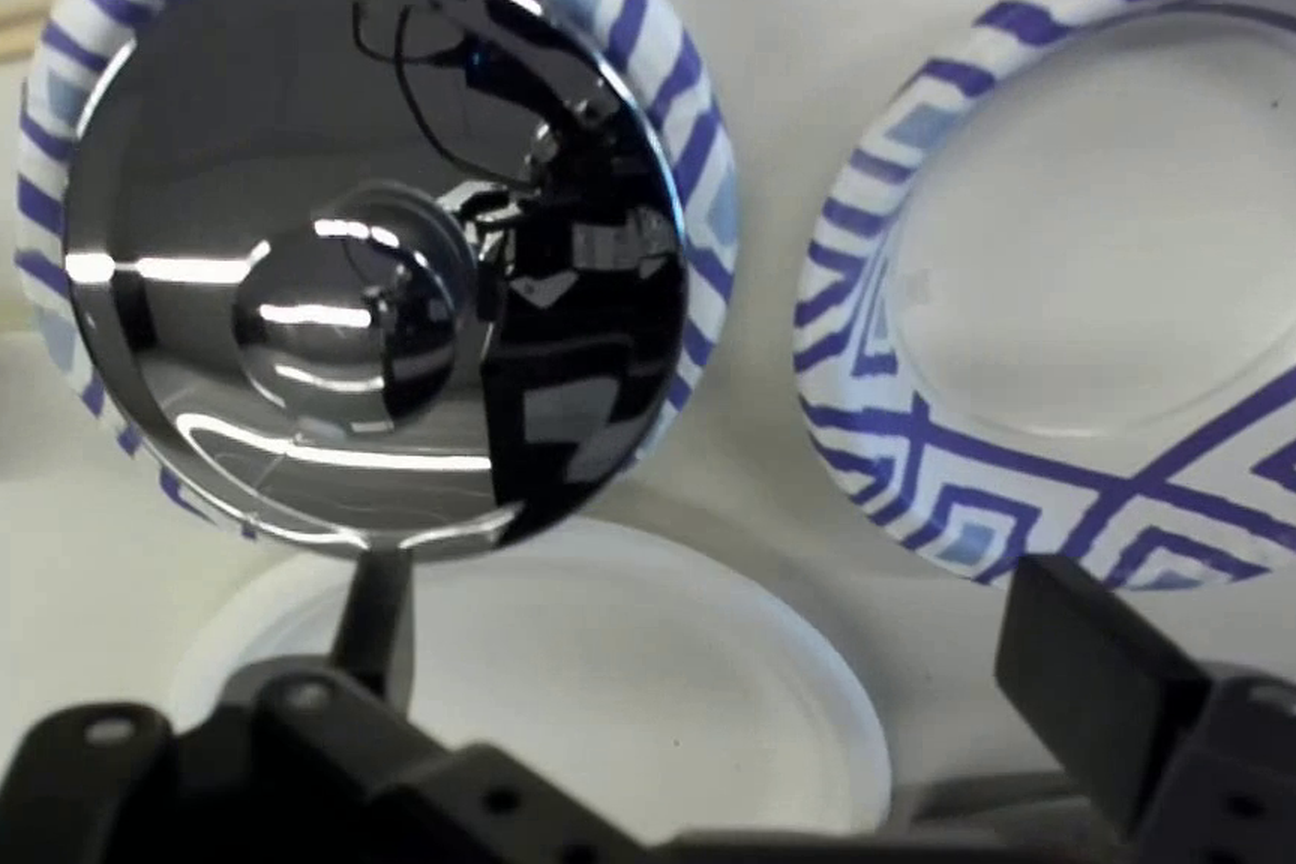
i wonder if the round knob at pixel (360, 287) is wider than 2.8 cm -> yep
Pick the nearer of the white plate at pixel (614, 657) and the round knob at pixel (360, 287). -> the round knob
What depth does the camera see the shiny dark lid at? -> approx. 22.5 cm
How far would I have to move to get from the white plate at pixel (614, 657) to the shiny dark lid at pixel (374, 227) in a straight line? -> approx. 16.2 cm
